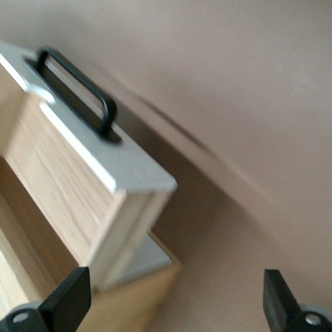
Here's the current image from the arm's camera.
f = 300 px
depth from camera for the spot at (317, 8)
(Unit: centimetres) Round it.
30 cm
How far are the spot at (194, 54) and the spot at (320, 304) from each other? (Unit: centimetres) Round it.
35 cm
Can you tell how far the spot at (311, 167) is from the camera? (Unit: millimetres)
308 mm
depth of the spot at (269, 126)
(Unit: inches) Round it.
13 in
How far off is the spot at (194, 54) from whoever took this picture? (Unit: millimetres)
415 mm
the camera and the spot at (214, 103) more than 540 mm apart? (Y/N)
N
